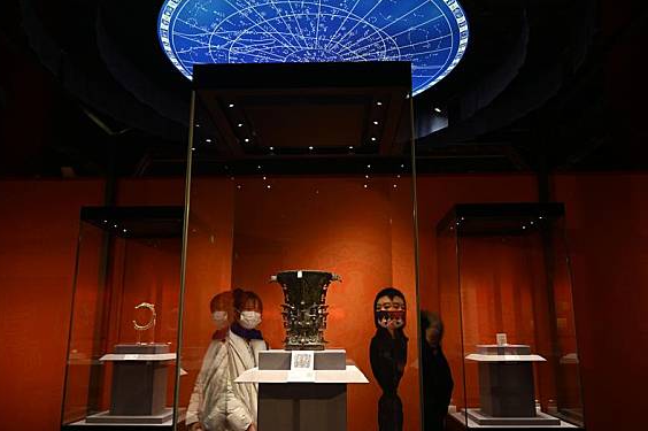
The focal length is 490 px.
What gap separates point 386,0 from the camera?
8.24 feet

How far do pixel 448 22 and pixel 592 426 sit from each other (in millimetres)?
3223

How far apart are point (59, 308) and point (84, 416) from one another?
115 cm

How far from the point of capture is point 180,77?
12.4 feet

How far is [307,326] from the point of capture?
8.10ft

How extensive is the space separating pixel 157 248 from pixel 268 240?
137 cm

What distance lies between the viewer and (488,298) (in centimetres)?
351

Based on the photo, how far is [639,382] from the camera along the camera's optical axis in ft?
12.4

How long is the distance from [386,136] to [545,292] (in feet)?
5.61

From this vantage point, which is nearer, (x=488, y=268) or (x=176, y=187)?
(x=488, y=268)

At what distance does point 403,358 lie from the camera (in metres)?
2.52

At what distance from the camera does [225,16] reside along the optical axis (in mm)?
2605

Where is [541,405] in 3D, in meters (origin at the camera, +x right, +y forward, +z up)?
(1.44, 3.20, -1.25)

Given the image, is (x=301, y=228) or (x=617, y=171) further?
(x=617, y=171)

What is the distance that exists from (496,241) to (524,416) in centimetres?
118

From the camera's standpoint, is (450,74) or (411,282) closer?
(411,282)

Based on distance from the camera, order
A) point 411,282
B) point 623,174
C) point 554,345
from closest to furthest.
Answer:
point 411,282
point 554,345
point 623,174

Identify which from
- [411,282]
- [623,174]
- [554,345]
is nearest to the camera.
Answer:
[411,282]

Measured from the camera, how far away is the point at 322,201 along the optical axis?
277 cm

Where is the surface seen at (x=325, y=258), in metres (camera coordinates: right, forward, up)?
(0.01, 2.69, -0.24)

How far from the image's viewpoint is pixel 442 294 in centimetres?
381

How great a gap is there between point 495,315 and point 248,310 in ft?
6.14

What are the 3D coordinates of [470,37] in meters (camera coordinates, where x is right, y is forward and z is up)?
(0.98, 3.28, 1.18)
